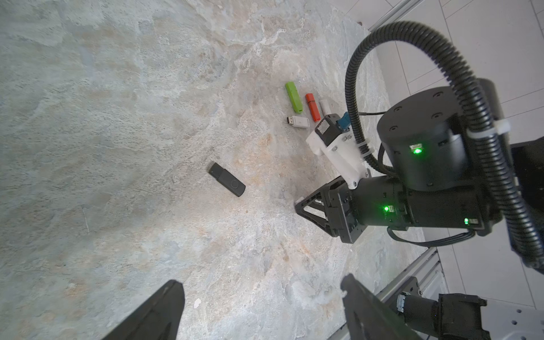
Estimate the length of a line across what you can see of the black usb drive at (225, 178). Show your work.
Actual span ≈ 5.4 cm
Edge pixels: (210, 166), (243, 192)
Span in pixels = √((243 − 210)² + (192 − 166)²) = 42 px
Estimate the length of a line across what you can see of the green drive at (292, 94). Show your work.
Actual span ≈ 5.9 cm
Edge pixels: (288, 82), (300, 113)
Span in pixels = √((300 − 288)² + (113 − 82)²) = 33 px
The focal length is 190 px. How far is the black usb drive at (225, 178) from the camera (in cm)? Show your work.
Distance = focal length × actual span ÷ span in pixels = 190 × 5.4 ÷ 42 = 24.4 cm
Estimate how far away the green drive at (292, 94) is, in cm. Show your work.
Distance = focal length × actual span ÷ span in pixels = 190 × 5.9 ÷ 33 = 34.0 cm
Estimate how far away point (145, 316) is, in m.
0.067
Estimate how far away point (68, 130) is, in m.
0.177
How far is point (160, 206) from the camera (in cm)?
20.6
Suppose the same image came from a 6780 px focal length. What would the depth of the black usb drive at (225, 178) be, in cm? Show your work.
Distance = focal length × actual span ÷ span in pixels = 6780 × 5.4 ÷ 42 = 871.7 cm
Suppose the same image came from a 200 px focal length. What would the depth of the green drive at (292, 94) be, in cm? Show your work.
Distance = focal length × actual span ÷ span in pixels = 200 × 5.9 ÷ 33 = 35.8 cm
